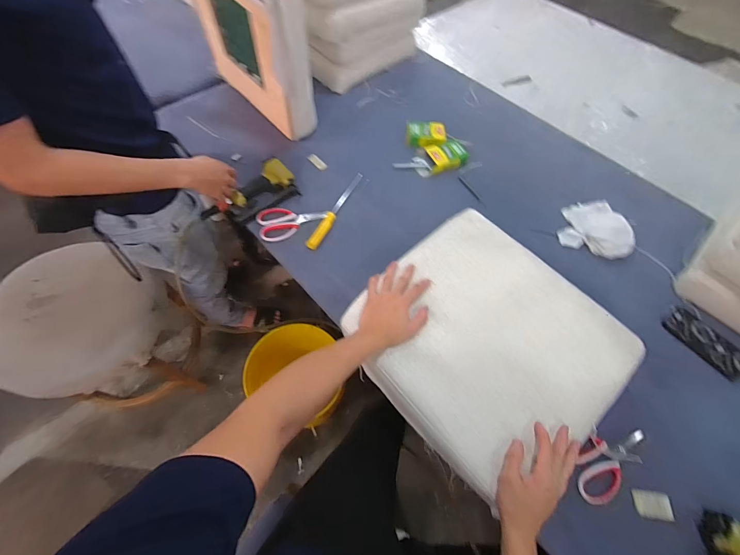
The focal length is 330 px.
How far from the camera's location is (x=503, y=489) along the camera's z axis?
516mm

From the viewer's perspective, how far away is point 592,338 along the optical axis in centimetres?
65.3

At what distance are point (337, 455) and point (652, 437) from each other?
667mm

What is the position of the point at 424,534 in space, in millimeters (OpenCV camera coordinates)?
(217, 1015, 1303)

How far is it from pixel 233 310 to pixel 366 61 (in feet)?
3.771

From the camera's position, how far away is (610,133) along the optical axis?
1.554 m

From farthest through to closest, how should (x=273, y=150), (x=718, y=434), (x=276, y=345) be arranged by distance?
(x=276, y=345) → (x=273, y=150) → (x=718, y=434)

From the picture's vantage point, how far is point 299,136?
3.393 ft

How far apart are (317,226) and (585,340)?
0.653 meters

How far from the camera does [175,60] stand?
1.454 metres

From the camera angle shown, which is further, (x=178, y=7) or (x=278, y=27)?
(x=178, y=7)

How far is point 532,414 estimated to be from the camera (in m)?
0.584

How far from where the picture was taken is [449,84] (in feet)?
4.090

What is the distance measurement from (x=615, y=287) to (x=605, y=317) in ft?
0.784

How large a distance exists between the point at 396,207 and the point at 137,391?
1.449 meters

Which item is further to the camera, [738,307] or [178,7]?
[178,7]

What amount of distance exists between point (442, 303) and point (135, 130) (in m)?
0.791

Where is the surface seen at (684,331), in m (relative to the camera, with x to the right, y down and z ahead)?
(0.737, 0.128, 0.775)

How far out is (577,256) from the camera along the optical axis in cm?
88.4

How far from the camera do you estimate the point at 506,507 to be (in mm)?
500

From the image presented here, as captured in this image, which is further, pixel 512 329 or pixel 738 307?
pixel 738 307

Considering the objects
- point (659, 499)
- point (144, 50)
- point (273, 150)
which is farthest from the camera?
point (144, 50)

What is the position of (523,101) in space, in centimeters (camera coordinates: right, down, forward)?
(73.8, -84.7, 158.9)
